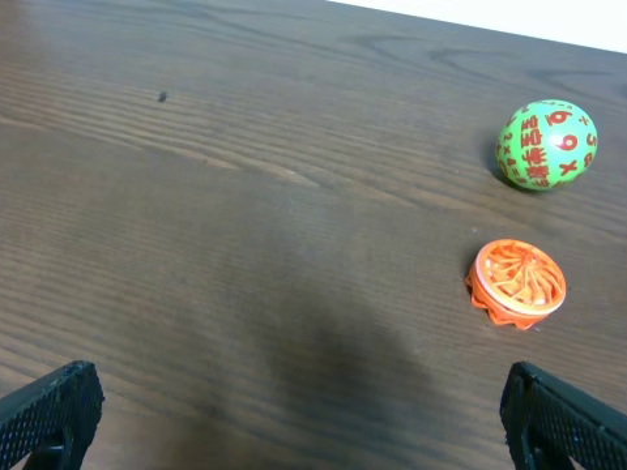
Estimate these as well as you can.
Find the distance between the spot at pixel x=152, y=31 and the spot at pixel x=114, y=385. In m, please. 0.383
Judging by depth only, is the spot at pixel x=448, y=276 nearer to the viewer than the spot at pixel x=555, y=409? (Y/N) N
Please verify whether the lens is less than 0.3 metres from the spot at pixel x=152, y=31. (Y/N) N
